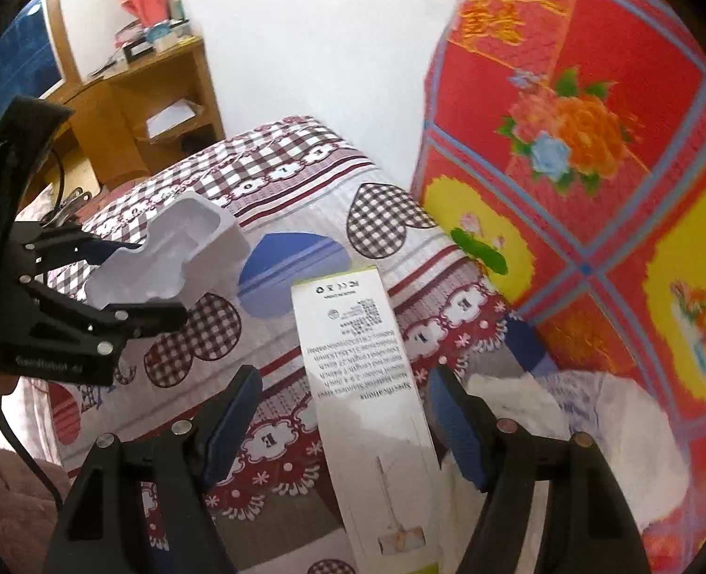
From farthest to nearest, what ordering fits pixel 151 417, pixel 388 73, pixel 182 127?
pixel 182 127 > pixel 388 73 > pixel 151 417

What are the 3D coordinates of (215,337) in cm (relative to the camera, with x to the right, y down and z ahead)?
(-9.5, 3.5, 18.0)

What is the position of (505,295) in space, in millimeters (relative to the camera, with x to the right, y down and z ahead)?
(121, 6, 206)

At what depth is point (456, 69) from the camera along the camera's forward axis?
12.6cm

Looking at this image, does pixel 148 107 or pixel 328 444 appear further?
pixel 148 107

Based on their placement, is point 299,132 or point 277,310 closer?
point 277,310

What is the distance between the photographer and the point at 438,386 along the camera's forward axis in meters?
0.10

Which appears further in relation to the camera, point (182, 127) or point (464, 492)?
point (182, 127)

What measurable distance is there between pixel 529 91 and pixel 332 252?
0.17 meters

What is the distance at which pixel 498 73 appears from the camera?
0.11 metres

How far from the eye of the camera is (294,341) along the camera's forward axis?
0.18m

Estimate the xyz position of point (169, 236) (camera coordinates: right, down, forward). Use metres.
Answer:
(-0.137, -0.039, 0.182)

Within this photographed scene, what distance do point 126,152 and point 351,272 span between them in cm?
166.3

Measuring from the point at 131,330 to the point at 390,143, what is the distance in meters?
0.24

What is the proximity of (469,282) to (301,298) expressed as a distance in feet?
0.40

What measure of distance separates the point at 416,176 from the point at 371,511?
0.24 meters

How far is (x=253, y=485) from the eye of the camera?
0.442ft

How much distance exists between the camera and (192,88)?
96.5 centimetres

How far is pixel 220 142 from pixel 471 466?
0.38 meters

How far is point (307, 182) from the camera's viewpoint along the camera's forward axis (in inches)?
9.95

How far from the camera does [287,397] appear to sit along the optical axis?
0.17 meters

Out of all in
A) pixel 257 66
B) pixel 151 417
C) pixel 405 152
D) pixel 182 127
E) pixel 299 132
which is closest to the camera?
pixel 151 417

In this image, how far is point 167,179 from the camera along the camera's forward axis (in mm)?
264
